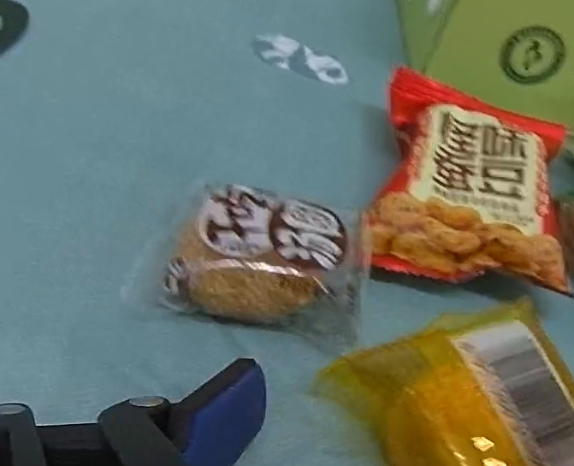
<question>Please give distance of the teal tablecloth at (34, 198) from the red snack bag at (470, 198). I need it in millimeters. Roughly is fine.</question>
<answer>159</answer>
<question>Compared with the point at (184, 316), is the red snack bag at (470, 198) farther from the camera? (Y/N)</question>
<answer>Y</answer>
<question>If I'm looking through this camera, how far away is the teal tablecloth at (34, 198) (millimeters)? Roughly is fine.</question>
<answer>208</answer>
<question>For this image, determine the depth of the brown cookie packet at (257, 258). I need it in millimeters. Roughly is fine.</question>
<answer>182</answer>
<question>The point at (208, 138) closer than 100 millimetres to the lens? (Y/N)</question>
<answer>N</answer>
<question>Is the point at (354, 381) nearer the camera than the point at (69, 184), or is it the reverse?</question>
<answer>point at (354, 381)</answer>
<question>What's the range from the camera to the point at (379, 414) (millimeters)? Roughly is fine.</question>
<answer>176</answer>
